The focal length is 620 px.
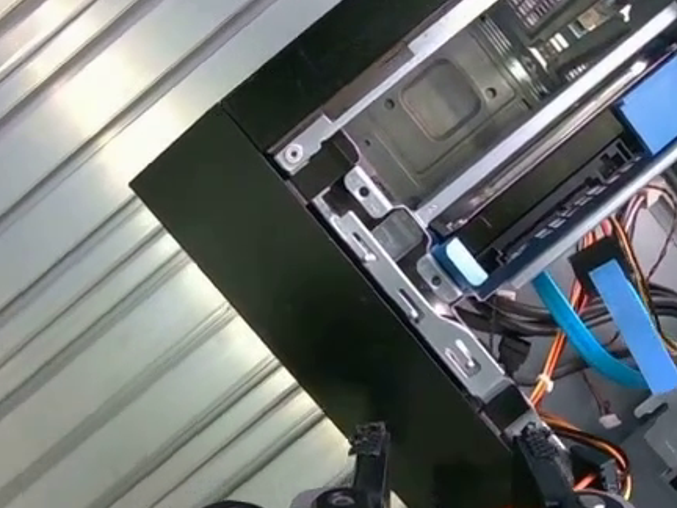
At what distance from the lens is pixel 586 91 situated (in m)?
0.191

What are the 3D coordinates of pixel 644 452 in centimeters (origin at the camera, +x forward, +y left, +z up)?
(32.2, -16.4, -10.6)

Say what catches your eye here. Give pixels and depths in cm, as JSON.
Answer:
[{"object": "disk", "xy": [571, 212], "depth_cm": 19.7}]

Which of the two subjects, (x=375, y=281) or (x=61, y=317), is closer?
(x=375, y=281)

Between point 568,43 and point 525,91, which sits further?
point 525,91

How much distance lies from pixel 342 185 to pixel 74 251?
0.228m

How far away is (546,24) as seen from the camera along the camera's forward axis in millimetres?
289

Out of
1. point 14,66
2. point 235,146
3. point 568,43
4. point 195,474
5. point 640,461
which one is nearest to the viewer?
point 235,146

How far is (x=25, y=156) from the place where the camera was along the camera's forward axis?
35.8 cm

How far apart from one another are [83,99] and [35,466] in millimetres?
213

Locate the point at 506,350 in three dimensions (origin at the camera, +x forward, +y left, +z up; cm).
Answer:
(29.4, -8.1, -4.6)

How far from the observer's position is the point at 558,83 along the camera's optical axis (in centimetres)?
32.4

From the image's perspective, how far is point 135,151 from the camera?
0.355m

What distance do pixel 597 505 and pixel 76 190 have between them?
1.074 ft

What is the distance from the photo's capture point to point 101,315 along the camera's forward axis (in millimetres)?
368

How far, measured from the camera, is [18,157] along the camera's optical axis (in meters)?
0.358

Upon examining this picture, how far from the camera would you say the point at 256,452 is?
1.228 ft

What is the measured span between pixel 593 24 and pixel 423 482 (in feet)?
0.634
